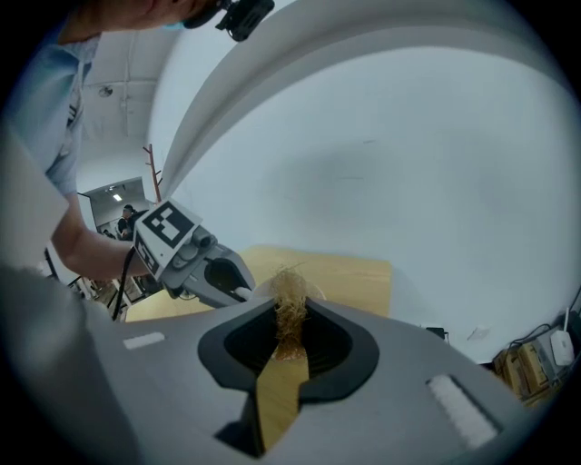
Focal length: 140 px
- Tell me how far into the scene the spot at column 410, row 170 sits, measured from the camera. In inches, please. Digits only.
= 9.8
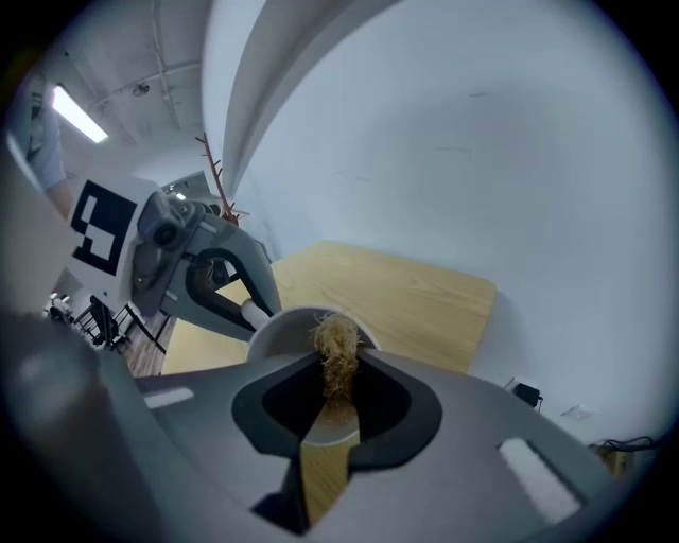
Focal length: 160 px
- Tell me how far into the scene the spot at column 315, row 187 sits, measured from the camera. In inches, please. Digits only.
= 21.1
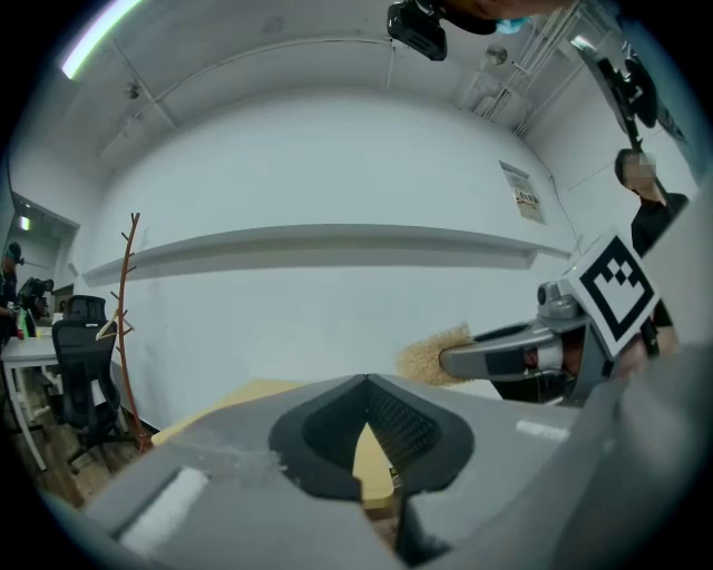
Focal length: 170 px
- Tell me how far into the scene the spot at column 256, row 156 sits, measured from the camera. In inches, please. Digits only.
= 29.0
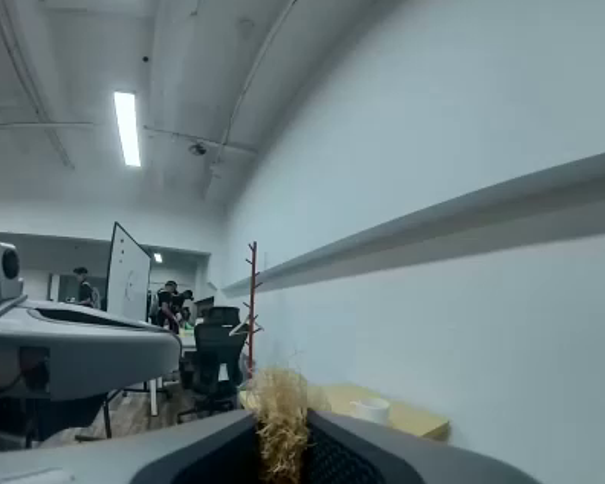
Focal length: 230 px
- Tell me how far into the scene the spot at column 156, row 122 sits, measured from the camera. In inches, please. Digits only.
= 90.7
